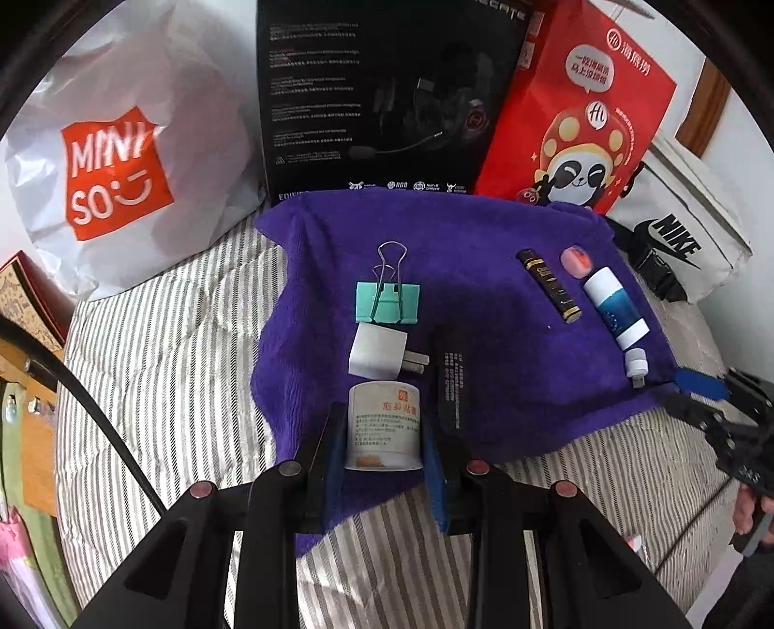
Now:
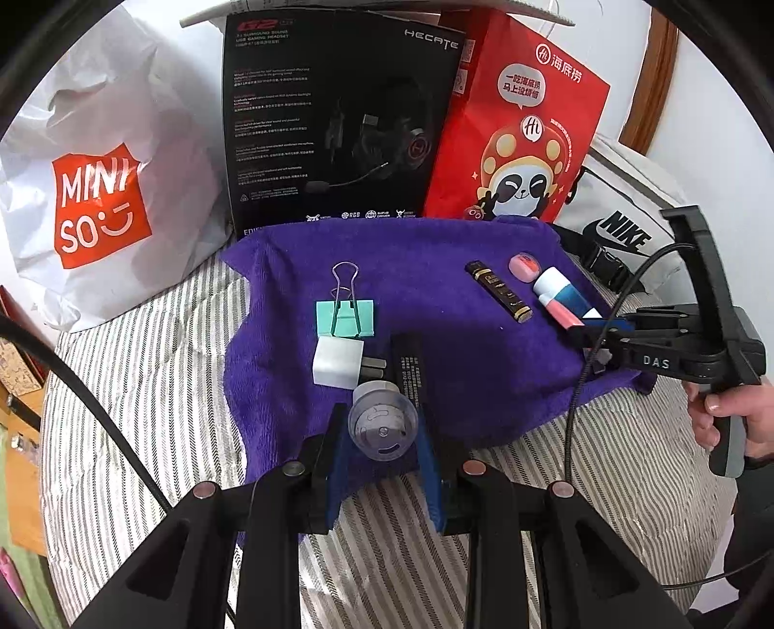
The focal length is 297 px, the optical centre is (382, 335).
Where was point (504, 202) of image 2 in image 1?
[561, 187]
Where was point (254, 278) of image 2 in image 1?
[290, 249]
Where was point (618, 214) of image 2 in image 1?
[672, 217]
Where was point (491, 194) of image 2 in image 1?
[549, 178]
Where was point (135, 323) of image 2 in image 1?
[156, 293]
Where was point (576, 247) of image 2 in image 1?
[626, 244]
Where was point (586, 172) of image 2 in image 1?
[644, 168]
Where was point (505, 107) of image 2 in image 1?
[571, 89]
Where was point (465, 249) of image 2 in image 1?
[517, 235]
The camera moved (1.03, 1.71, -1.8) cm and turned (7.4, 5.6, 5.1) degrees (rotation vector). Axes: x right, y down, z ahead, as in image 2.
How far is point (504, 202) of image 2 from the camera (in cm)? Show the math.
Same point in image 1: (561, 187)
Lens distortion: too large to triangulate
Depth by eye: about 31.3 cm
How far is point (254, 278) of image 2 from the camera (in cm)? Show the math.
Same point in image 1: (290, 249)
Lens distortion: too large to triangulate
Depth by eye: about 20.0 cm
